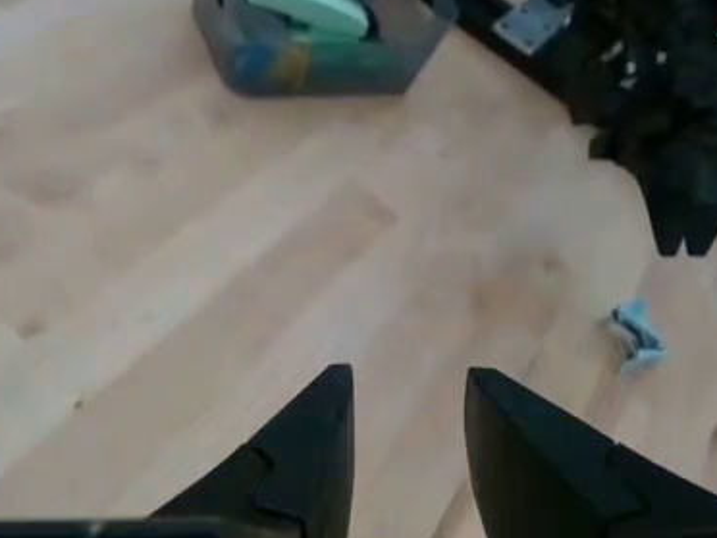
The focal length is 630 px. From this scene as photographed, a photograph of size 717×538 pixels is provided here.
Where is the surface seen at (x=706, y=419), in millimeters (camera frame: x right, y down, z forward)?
(258, 112, 464)

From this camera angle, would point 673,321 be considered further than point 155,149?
Yes

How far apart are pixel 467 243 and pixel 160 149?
0.23 metres

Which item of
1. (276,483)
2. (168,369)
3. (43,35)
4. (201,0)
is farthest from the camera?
(201,0)

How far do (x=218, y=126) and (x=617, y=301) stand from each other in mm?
341

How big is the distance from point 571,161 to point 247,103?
30.9 cm

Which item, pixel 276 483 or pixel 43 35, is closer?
pixel 276 483

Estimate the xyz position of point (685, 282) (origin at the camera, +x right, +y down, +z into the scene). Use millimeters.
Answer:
(287, 12, 551)

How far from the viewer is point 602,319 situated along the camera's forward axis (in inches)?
19.18

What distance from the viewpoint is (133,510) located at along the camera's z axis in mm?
296

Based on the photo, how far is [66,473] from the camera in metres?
0.29

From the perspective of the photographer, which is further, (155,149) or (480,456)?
(155,149)

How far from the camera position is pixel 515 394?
93 millimetres

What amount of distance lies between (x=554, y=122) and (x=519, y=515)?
596mm

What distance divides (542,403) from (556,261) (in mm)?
437

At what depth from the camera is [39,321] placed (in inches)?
13.07

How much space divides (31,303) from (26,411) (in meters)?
0.06

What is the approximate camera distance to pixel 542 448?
0.07 m

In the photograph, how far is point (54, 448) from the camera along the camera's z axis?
0.980ft

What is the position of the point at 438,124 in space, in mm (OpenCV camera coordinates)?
(70, -128, 555)

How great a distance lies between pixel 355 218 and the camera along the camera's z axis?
45.5 cm

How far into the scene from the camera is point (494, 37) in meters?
0.65

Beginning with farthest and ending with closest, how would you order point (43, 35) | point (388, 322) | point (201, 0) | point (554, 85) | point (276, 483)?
point (554, 85) → point (201, 0) → point (43, 35) → point (388, 322) → point (276, 483)
